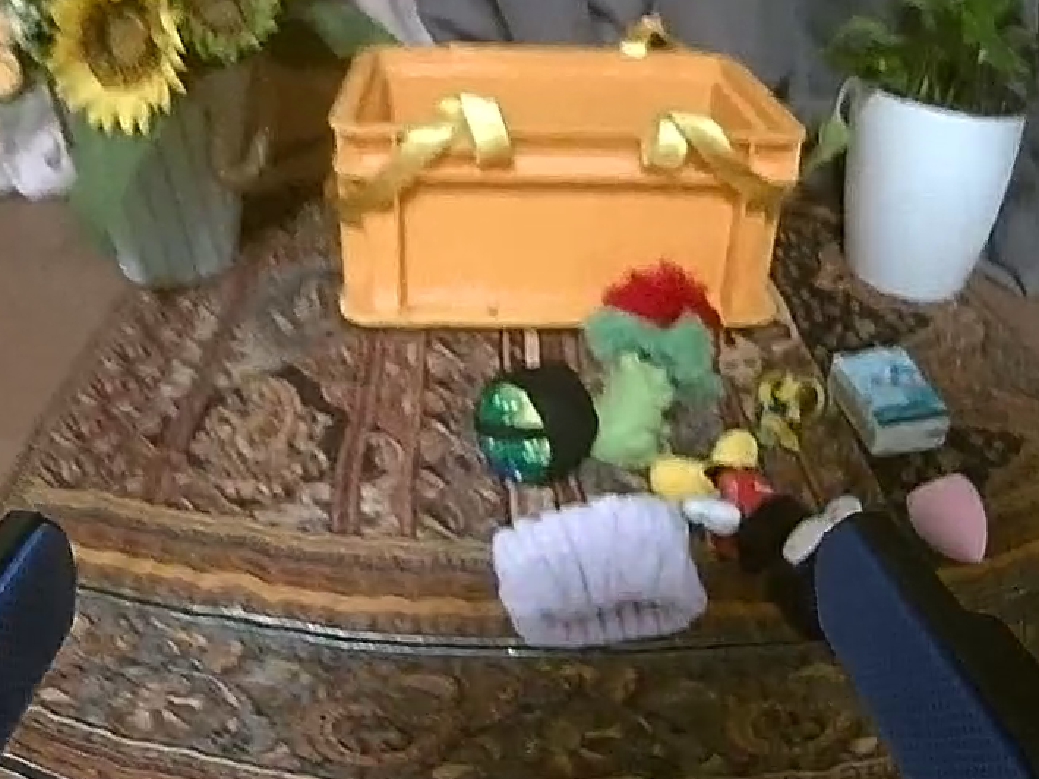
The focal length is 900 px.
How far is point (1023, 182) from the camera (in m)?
0.62
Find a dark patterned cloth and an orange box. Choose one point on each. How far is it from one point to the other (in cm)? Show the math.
Dark patterned cloth: at (296, 769), depth: about 30.7 cm
Orange box: at (499, 182), depth: about 54.0 cm
Gap across the image: about 26.1 cm
Depth gap = 54.0 - 30.7 = 23.3 cm
Distance = sqrt(gap across the image^2 + depth gap^2) = sqrt(26.1^2 + 23.3^2) = 35.0 cm
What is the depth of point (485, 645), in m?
0.36
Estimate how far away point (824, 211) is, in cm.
71.5
